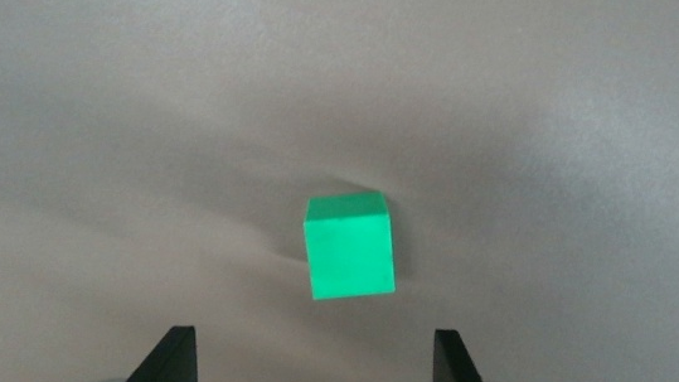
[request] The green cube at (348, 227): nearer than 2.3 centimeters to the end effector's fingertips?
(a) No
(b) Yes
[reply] (a)
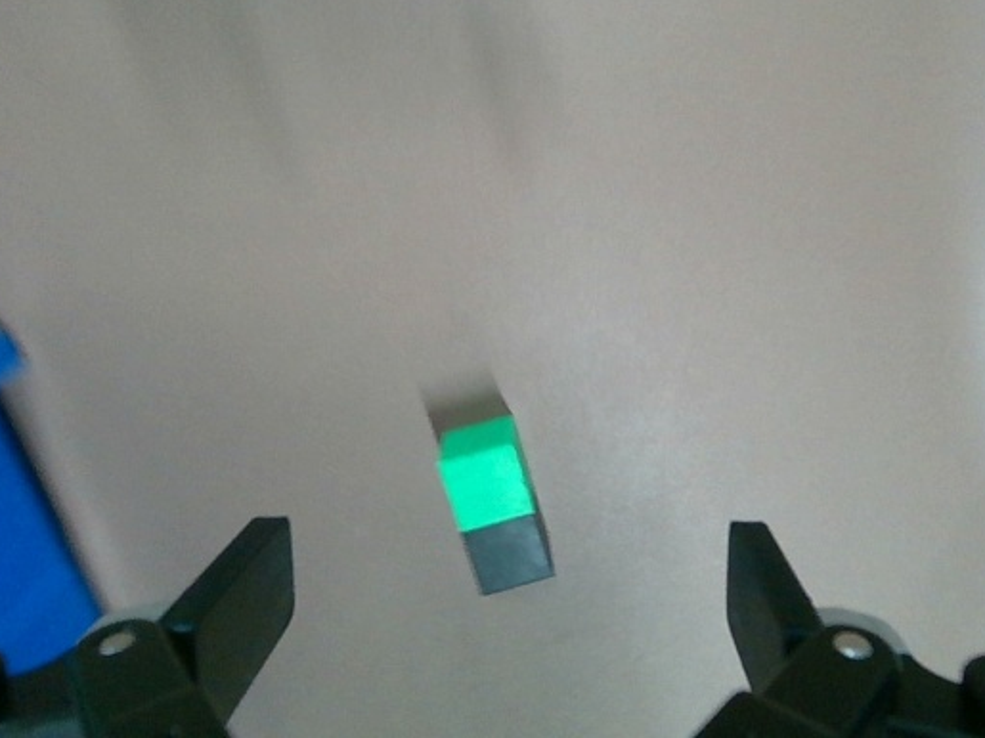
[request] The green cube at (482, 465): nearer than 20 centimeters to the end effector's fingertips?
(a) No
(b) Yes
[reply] (b)
